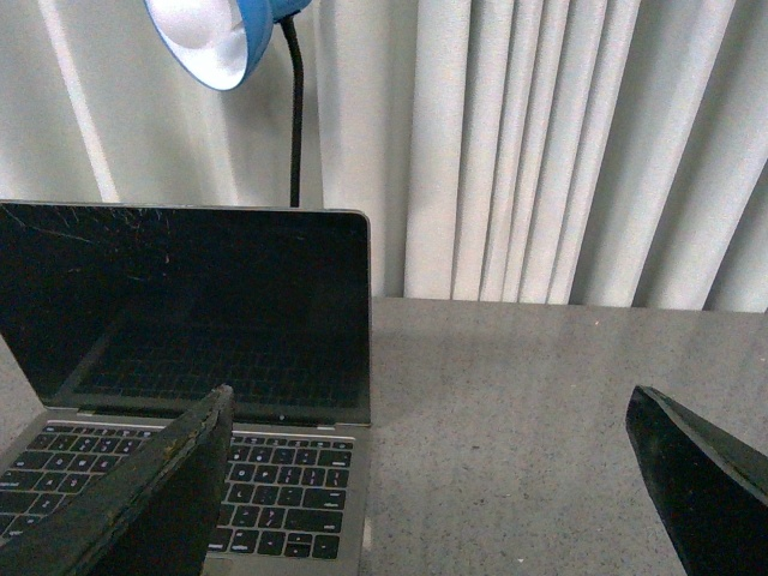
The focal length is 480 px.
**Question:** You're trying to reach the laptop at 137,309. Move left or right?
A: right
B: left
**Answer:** B

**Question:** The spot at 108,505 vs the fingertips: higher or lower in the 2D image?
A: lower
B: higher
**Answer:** A

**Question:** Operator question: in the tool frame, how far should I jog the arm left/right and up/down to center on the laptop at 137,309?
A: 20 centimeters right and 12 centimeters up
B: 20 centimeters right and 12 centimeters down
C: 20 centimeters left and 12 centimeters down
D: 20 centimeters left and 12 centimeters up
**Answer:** C

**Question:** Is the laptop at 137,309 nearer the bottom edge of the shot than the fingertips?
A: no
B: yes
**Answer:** A

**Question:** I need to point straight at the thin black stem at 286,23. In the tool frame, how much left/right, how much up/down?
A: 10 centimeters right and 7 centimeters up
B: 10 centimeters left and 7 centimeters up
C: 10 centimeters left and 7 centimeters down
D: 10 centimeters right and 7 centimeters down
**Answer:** B

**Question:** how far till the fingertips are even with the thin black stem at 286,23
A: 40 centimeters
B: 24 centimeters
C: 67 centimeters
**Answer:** A

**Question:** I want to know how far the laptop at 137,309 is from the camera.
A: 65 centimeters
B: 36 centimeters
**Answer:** B

